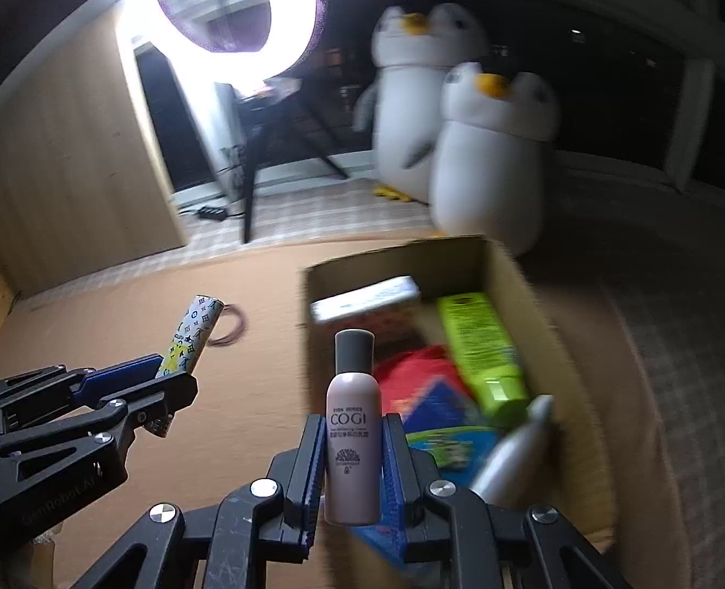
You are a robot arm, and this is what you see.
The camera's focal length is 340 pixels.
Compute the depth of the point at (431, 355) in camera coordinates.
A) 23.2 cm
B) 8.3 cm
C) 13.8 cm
A
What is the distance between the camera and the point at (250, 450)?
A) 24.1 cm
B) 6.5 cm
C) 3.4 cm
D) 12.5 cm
A
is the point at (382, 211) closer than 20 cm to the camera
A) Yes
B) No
B
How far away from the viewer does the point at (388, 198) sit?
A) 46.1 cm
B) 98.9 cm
A
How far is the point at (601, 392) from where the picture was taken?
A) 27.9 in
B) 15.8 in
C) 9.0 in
C
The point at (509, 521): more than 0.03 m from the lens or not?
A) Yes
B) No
A
